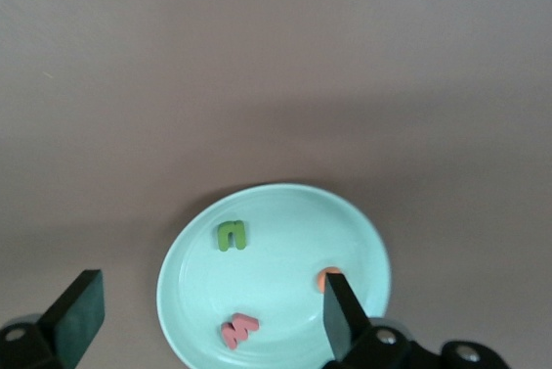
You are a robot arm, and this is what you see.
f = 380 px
(1) Find the left/right offset of the blue plate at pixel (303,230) relative to the tips of the gripper. Use cm. Digits only. Count right as positive.
Solution: 6.6
(2) Question for the scene: gripper goes 9.7 cm ahead in its facing direction — is the blue plate still beyond it? Reply YES or NO.
Solution: YES
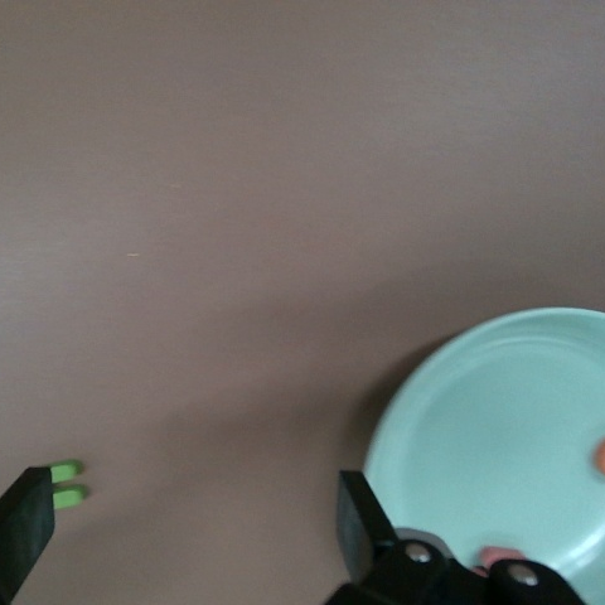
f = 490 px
(3) Find the left/right offset of the blue plate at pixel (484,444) relative to the tips of the gripper. Use cm. Digits only. Positive means right.
Solution: 15.4
(4) Question for the scene: gripper goes 4.2 cm ahead in its facing direction — is the blue plate still beyond it? Reply YES or NO.
Solution: YES
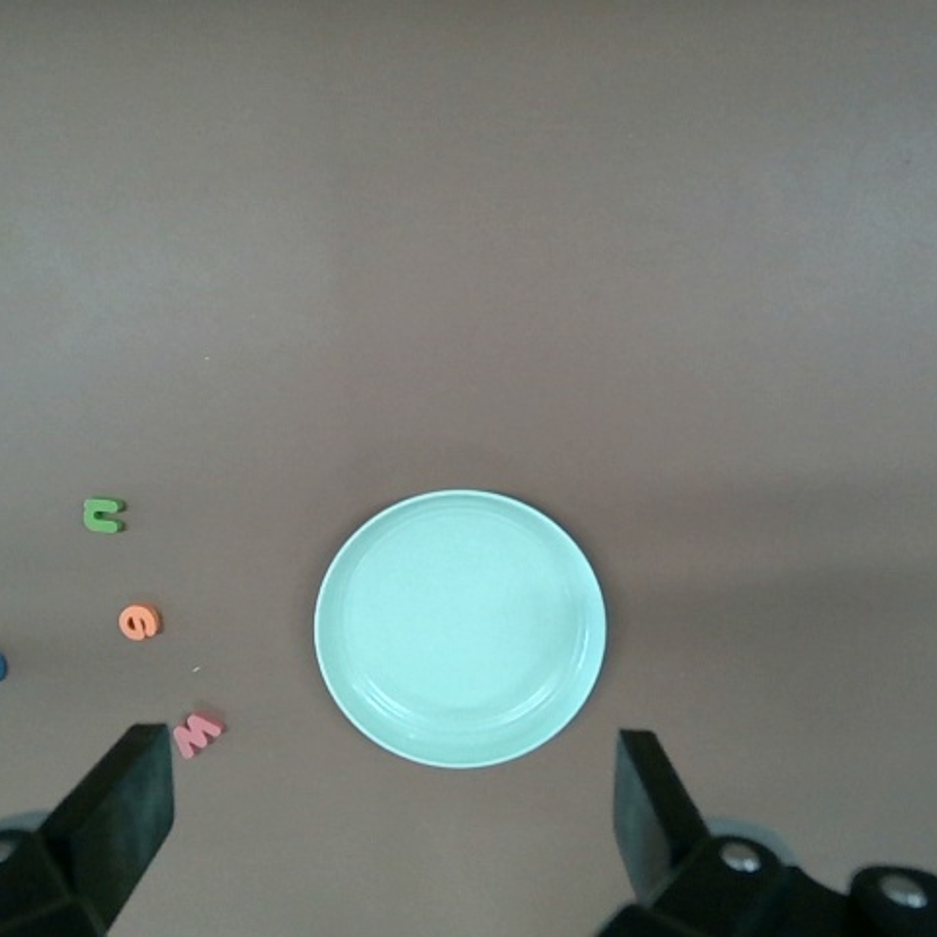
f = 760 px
(5) Find the left/right offset of the blue plate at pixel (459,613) relative to the tips of the gripper. Use cm. Digits only. Positive means right.
Solution: 2.1
(6) Question for the scene: gripper goes 47 cm ahead in its facing direction — is the blue plate still beyond it? Reply YES or NO.
Solution: NO
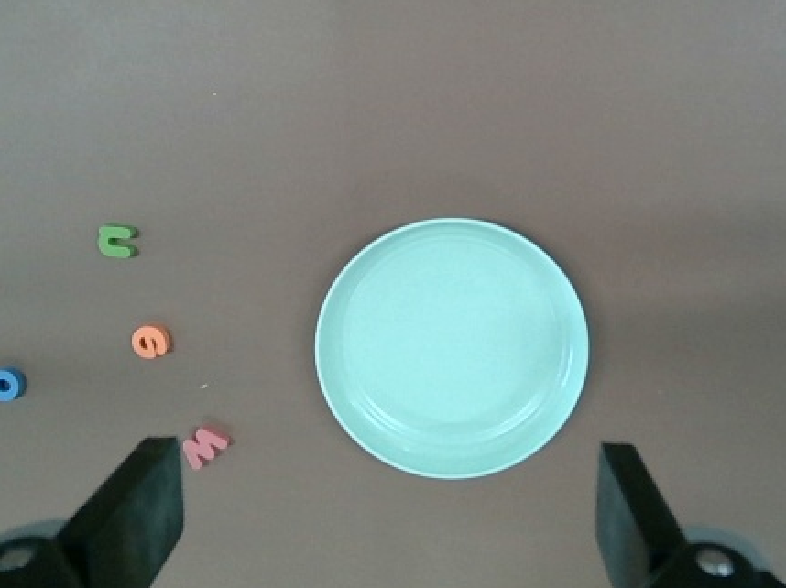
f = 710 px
(7) Find the left/right offset of the blue plate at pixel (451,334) relative to the tips of the gripper. Use cm. Digits only. Count right as positive.
Solution: 2.1
(8) Question for the scene: gripper goes 80 cm ahead in its facing direction — is the blue plate still beyond it? Reply YES or NO.
Solution: NO
